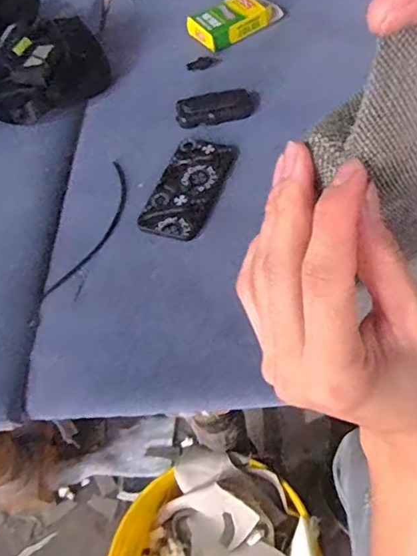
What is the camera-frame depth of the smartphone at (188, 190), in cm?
70.4
